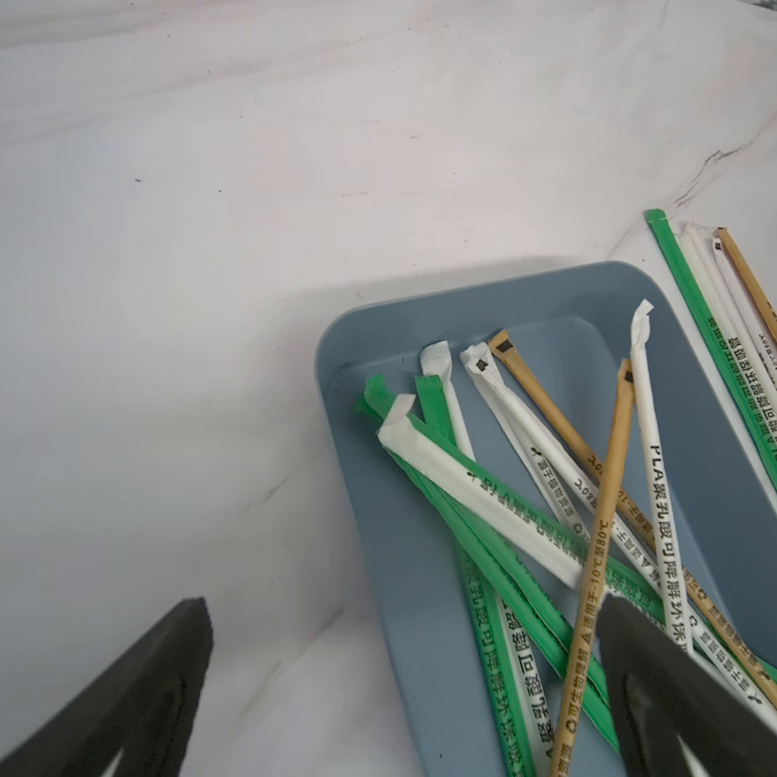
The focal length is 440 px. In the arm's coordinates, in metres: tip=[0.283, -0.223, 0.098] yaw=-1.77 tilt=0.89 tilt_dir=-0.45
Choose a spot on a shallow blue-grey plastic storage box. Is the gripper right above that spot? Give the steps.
Shallow blue-grey plastic storage box: pixel (564, 311)
Going straight down, the gripper lands at: (343, 601)
Offset right in the image ≈ 0.115 m
Offset up in the image ≈ 0.134 m
Image right, in the arm's axes = (cos(yaw), sin(yaw)) = (cos(-1.77), sin(-1.77)) = (-0.198, -0.980)
Image up, in the arm's axes = (-sin(yaw), cos(yaw)) = (0.980, -0.198)
Move = offset right × image right + offset up × image up = 0.115 × (-0.198, -0.980) + 0.134 × (0.980, -0.198) = (0.109, -0.139) m
Target = tip + move = (0.283, -0.223) + (0.109, -0.139) = (0.392, -0.362) m
Distance to move = √(0.109² + (-0.139)²) = 0.177 m
Lined up (within 0.02 m)? 0.177 ≥ 0.02, so no
